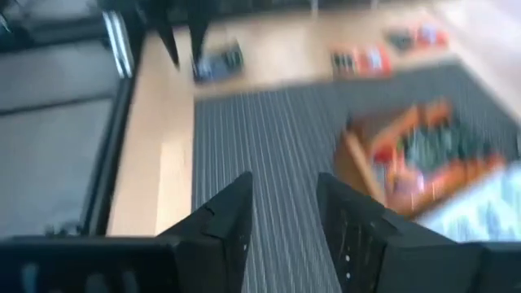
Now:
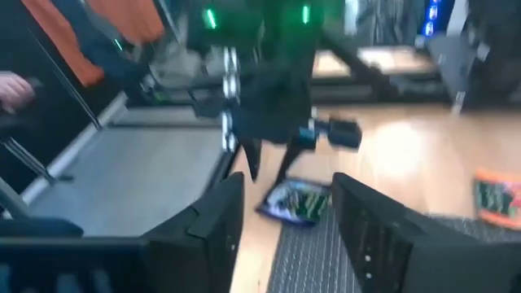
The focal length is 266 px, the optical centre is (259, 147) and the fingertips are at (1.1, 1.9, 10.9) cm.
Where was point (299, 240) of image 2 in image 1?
[223, 108]
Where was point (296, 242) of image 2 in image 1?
[220, 111]
